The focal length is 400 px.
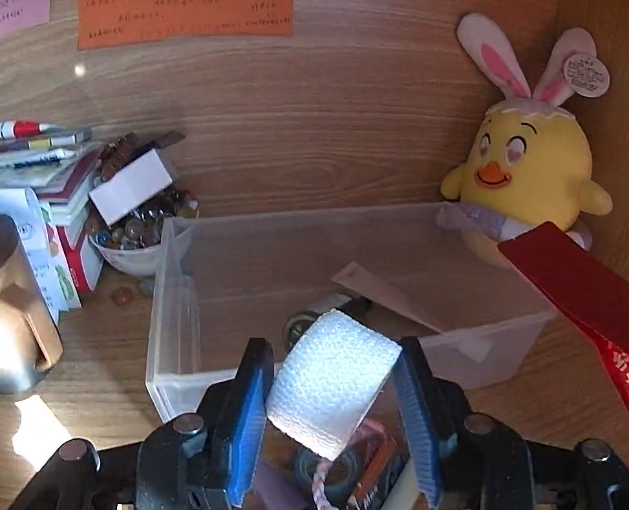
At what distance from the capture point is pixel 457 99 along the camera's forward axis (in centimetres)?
40.4

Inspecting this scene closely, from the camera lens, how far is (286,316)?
0.326 metres

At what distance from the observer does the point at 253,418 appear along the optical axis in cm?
9.0

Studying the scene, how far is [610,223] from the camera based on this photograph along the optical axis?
33.7 centimetres

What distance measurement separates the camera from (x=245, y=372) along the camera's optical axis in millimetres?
100

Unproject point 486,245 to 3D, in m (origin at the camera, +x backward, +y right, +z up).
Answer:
(-0.324, 0.149, 0.008)

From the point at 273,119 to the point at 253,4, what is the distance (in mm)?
118

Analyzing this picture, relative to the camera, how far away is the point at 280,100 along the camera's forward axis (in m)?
0.370

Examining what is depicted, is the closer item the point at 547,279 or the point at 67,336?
the point at 547,279

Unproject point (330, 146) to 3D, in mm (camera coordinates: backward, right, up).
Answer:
(-409, 16, 114)

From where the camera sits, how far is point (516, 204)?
12.98 inches

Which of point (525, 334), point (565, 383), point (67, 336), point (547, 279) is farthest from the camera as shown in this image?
point (67, 336)

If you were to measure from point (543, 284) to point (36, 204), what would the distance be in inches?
13.00

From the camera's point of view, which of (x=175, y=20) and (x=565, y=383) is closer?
(x=565, y=383)

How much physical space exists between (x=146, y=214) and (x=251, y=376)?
0.285m

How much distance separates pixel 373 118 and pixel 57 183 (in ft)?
1.023

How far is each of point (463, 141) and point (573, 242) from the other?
0.293m

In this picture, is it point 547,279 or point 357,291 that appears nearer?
point 547,279

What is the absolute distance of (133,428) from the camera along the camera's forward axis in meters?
0.229

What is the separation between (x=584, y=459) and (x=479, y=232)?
0.292 meters

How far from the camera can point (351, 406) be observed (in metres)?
0.096

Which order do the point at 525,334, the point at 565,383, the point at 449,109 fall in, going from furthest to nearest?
the point at 449,109, the point at 565,383, the point at 525,334

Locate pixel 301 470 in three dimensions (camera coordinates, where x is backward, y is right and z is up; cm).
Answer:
(-20.1, -0.9, -12.2)
